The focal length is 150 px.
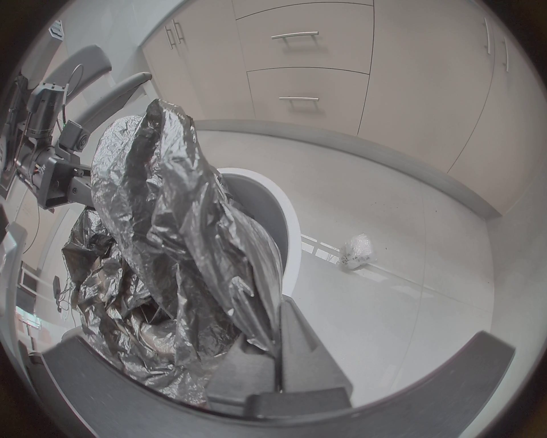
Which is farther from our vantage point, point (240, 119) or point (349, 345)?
point (240, 119)

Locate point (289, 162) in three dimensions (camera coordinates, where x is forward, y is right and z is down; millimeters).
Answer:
(571, 64, -225)

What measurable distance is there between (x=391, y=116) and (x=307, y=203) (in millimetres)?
404

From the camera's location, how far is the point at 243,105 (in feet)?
1.868

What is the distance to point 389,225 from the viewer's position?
37.9 cm

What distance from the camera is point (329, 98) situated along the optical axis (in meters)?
0.395

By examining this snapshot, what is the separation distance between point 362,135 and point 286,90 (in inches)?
12.82

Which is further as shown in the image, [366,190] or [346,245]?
[366,190]

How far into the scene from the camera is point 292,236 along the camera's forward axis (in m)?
0.134

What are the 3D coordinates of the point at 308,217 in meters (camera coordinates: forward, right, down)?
(0.427, 0.103, -0.005)

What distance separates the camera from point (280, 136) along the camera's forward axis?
697mm

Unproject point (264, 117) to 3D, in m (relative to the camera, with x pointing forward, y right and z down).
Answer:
(0.582, -0.042, -0.455)

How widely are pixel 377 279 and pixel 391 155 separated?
46.5 cm

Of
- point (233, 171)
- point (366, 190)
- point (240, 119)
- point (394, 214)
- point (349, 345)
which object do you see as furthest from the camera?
point (240, 119)

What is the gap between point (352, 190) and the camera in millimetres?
462

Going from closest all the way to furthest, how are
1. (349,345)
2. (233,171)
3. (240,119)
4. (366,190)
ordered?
(233,171)
(349,345)
(366,190)
(240,119)

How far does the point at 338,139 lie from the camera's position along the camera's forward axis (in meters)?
0.540

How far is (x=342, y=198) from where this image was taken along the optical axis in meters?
0.450

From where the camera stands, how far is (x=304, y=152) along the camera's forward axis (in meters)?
0.602

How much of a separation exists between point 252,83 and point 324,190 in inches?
20.44

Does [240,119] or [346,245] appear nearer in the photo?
[346,245]

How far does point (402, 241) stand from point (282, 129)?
0.668m

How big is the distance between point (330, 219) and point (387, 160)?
0.389 meters
